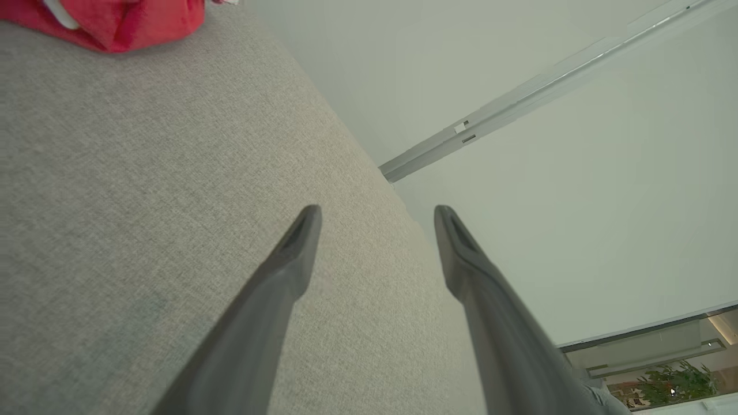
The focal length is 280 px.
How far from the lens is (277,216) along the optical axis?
0.704ft

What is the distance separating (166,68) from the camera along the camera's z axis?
19.1 centimetres

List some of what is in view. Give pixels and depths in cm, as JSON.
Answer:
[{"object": "garment", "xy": [115, 22], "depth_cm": 14.7}]

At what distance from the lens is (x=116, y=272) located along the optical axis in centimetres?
12.5

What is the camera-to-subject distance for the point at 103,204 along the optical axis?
0.13m

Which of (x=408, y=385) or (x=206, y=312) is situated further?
(x=408, y=385)

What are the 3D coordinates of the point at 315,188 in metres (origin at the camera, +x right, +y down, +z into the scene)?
(-0.051, -0.010, 0.269)

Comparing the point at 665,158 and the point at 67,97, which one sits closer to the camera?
the point at 67,97

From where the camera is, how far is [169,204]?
0.510 feet

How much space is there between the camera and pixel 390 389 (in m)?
0.23

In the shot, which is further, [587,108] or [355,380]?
[587,108]

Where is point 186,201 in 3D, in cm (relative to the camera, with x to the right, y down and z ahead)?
(-10.8, 0.2, 16.4)

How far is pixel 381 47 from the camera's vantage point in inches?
24.47

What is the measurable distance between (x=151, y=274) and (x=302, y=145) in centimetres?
17.8

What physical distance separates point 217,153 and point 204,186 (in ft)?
0.10

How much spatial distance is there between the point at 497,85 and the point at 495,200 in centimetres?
31.9

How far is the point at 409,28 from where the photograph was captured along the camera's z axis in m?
0.59

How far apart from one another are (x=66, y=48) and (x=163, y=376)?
7.09 inches
